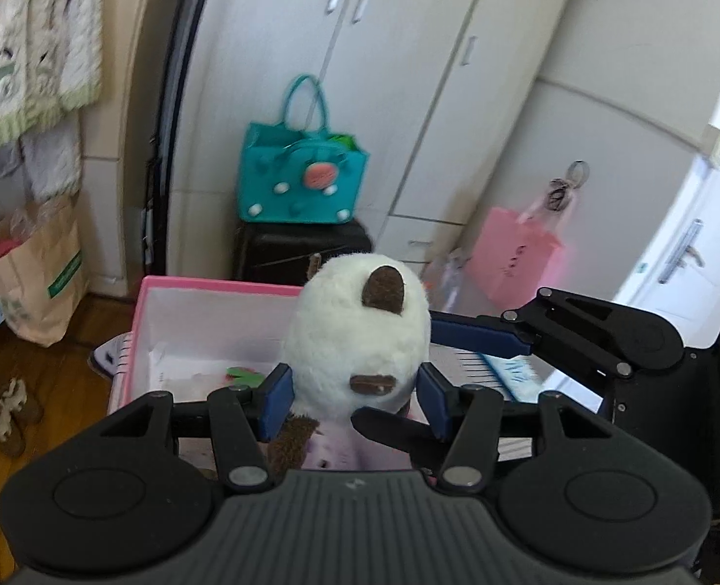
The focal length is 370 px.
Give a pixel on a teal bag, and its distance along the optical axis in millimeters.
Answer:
(301, 179), 804 millimeters

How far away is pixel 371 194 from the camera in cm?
111.8

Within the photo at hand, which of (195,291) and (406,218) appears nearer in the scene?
(195,291)

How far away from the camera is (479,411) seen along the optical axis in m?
0.092

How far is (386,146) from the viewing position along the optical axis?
1017 mm

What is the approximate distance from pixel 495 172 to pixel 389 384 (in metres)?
1.273

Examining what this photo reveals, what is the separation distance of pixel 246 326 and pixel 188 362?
0.252 feet

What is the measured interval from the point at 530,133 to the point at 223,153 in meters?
0.978

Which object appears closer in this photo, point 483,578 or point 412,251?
point 483,578

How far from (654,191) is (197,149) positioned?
1.168 metres

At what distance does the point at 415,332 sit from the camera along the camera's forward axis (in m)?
0.145

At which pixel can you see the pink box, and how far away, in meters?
(214, 289), 0.303 meters

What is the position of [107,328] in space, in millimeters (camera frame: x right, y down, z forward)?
(-832, 123, 992)

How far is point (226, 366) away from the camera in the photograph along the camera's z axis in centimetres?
36.0

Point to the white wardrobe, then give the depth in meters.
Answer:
[399, 82], 0.885 meters

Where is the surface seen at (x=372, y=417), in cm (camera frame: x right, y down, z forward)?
(0.5, 4.7, 13.3)

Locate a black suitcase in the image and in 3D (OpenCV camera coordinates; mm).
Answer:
(297, 248), at (-151, -107, 872)

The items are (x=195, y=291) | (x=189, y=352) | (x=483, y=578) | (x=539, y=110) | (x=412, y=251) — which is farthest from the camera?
(x=412, y=251)

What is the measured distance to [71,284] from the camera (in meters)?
0.788

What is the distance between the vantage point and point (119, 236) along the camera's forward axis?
99.9 cm

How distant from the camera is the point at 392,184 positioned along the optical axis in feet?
3.654

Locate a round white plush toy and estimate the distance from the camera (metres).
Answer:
(355, 336), 0.136 metres

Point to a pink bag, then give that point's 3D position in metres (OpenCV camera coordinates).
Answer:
(512, 257), at (0.464, -0.105, 1.041)
